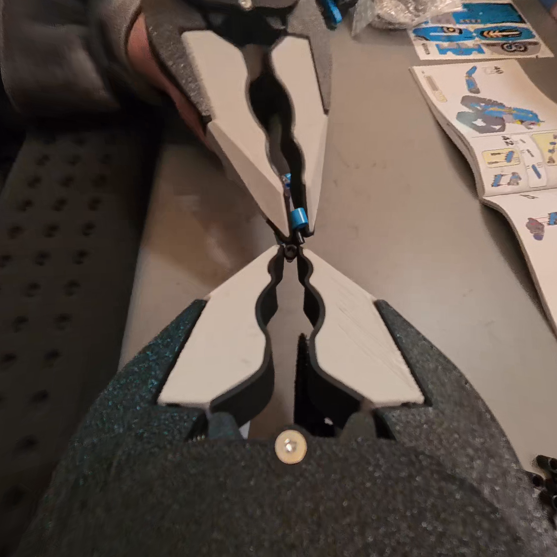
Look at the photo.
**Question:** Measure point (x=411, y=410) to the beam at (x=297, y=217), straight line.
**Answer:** 9.8 centimetres

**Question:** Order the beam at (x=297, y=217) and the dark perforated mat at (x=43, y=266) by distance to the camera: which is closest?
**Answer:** The beam

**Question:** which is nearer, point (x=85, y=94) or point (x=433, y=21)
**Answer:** Point (x=85, y=94)

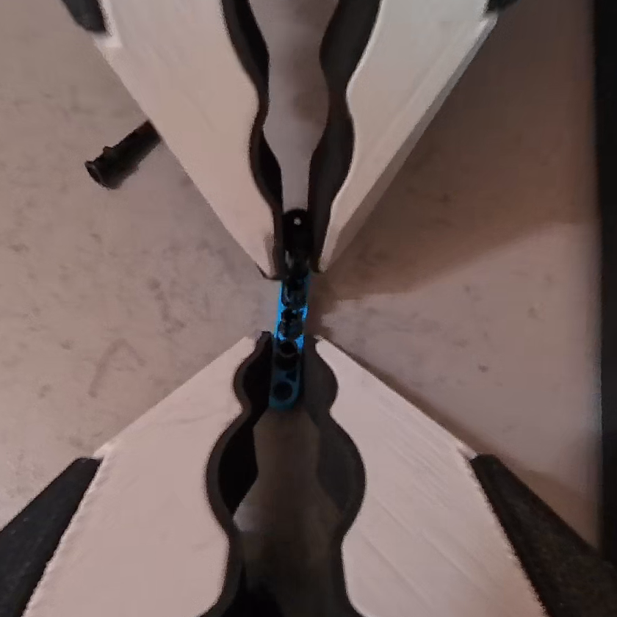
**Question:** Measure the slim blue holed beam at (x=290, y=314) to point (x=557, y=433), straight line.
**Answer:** 7.5 centimetres

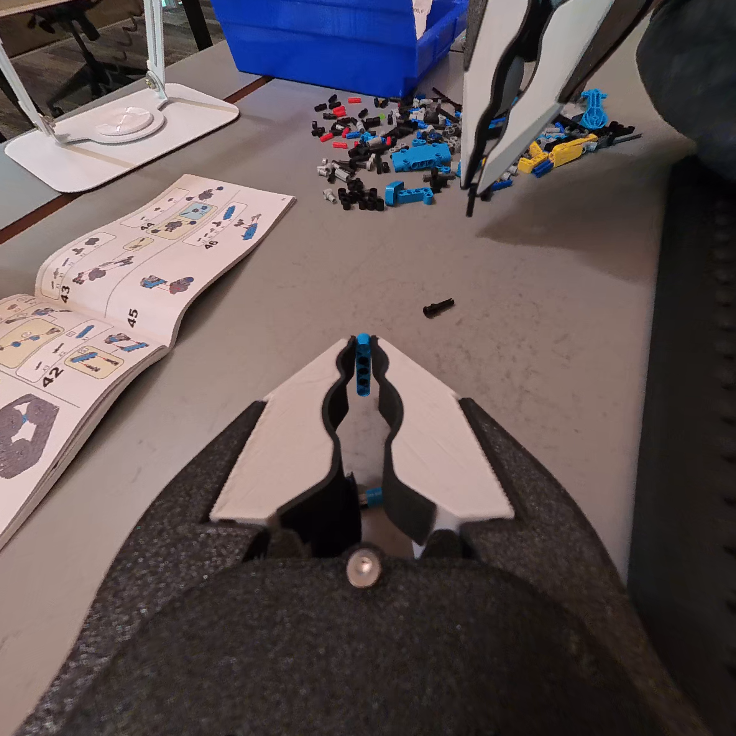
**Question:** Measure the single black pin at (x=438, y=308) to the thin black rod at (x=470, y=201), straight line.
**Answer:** 9.3 centimetres

